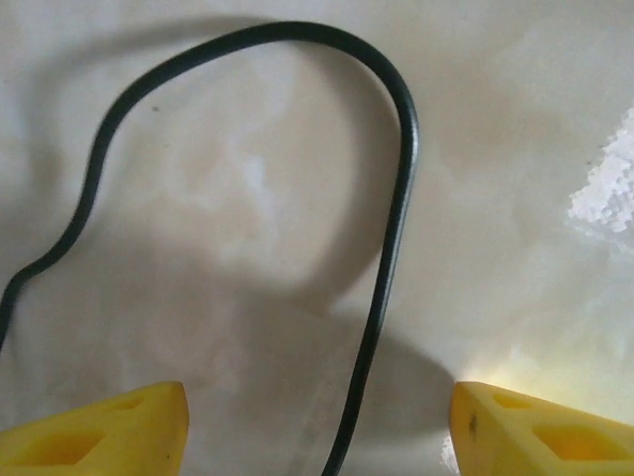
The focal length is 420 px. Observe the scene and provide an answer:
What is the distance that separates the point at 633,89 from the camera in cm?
6.7

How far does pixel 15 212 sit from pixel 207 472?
8.9 centimetres

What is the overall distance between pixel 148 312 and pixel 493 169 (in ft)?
0.29

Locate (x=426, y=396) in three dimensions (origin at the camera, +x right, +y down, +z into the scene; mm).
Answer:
(24, 35, 93)

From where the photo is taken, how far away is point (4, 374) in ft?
0.43

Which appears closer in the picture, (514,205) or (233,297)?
(514,205)

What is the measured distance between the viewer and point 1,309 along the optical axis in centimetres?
12.1

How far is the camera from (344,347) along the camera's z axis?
95 mm

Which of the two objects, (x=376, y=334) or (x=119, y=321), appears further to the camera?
(x=119, y=321)

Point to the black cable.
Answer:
[402, 175]

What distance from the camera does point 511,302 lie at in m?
0.08

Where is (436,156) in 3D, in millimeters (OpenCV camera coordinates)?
(22, -15, 78)

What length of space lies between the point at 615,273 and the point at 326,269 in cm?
5.4

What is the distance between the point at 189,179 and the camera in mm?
93

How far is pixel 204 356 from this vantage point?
107 mm

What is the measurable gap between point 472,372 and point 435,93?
0.06 m

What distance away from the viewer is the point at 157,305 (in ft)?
0.35

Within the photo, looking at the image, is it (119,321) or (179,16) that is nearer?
(179,16)
